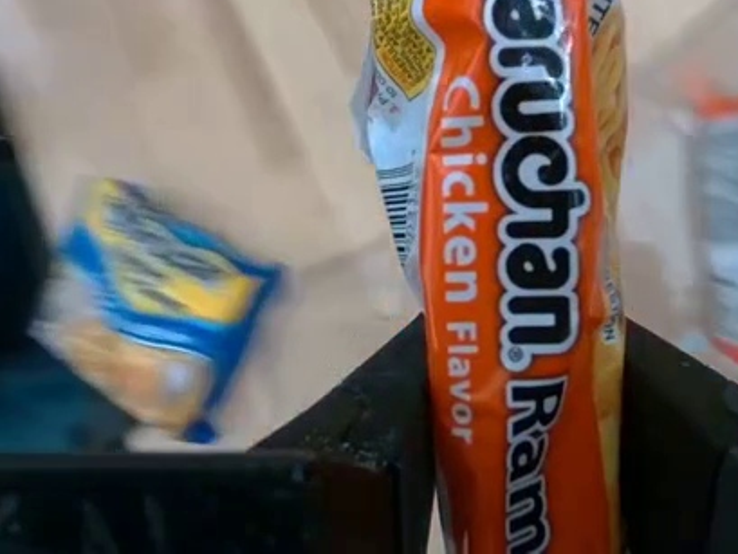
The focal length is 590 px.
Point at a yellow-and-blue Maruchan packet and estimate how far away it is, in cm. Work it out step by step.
Position in the image: (156, 295)
Opposite edges: (113, 400), (186, 223)
Apparent size = sqrt((186 - 113)^2 + (400 - 223)^2) = 191 px
Real size: about 11.2 cm
Distance = focal length * real size / apparent size = 590 * 11.2 / 191 = 34.6 cm
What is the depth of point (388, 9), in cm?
8.0
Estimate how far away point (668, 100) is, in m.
0.281
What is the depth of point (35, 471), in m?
0.035
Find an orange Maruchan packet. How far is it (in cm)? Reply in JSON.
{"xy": [489, 96], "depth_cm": 7.2}
